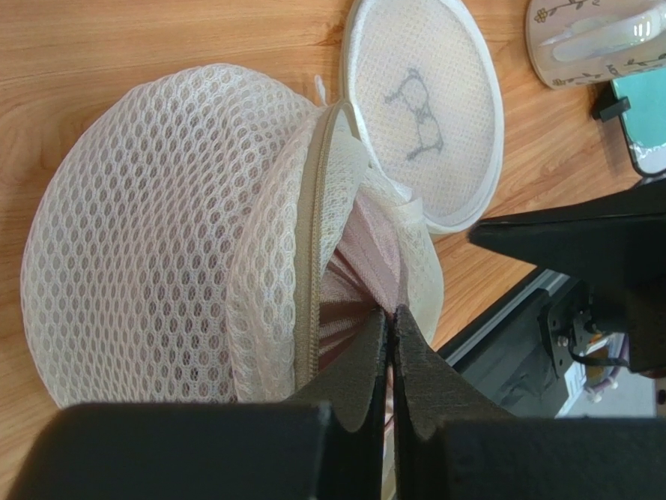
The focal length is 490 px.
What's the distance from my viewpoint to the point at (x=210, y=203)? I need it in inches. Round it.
Looks like 5 in.
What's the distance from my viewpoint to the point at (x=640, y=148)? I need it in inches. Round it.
Looks like 19 in.
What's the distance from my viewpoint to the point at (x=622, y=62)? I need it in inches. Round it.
Looks like 13 in.
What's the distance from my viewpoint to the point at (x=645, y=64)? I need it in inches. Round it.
Looks like 13 in.
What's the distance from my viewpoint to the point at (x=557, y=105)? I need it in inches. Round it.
Looks like 17 in.
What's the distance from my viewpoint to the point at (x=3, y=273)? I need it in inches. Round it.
Looks like 7 in.
